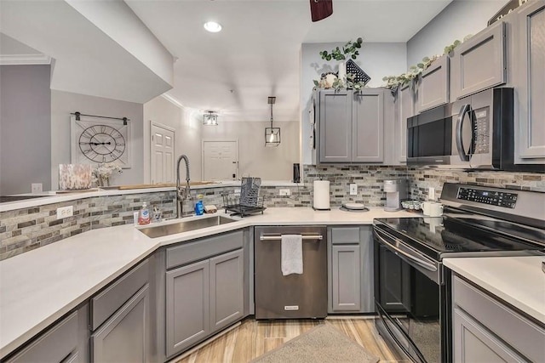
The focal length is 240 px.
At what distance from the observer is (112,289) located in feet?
3.67

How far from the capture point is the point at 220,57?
2.95 m

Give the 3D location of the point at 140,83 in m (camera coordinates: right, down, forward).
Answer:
(-1.57, -1.16, 2.85)

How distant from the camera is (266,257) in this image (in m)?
2.06

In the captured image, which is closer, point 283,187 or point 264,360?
point 264,360

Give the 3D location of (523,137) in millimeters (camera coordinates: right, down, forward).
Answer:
(1205, -213, 1152)

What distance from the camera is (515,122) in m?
1.18

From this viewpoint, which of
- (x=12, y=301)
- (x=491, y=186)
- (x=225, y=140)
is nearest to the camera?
(x=12, y=301)

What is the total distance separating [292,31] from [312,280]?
2392mm

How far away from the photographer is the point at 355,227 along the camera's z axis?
2.10 metres

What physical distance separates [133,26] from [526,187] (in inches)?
126

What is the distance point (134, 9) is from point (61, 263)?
2.11m

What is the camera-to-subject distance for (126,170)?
11.9ft

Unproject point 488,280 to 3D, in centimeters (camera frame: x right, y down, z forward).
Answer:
(86, 40, 95)

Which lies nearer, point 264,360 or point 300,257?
point 264,360

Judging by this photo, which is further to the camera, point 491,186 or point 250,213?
point 250,213

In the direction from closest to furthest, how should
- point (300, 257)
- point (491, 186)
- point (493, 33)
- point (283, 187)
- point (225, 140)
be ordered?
point (493, 33) < point (491, 186) < point (300, 257) < point (283, 187) < point (225, 140)

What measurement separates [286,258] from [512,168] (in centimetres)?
155

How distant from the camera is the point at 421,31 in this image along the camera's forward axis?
8.00 ft

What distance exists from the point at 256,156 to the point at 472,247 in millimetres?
5555

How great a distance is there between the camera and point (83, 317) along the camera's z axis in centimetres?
96

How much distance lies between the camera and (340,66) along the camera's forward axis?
97.5 inches

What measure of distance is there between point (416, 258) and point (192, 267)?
1.45m
